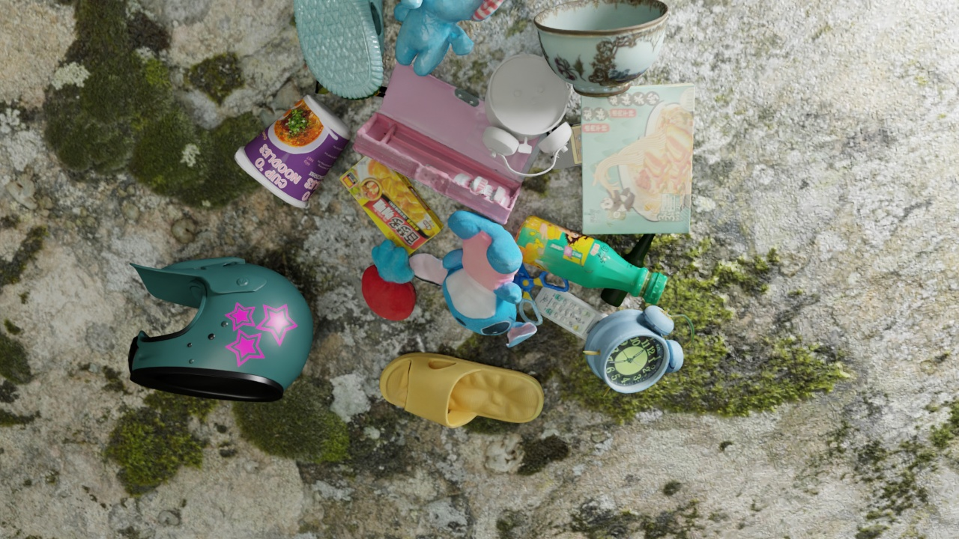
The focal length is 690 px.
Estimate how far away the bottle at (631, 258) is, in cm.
97.9
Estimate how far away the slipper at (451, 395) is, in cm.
106.3
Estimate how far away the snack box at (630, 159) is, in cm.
91.2
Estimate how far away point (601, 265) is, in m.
0.916
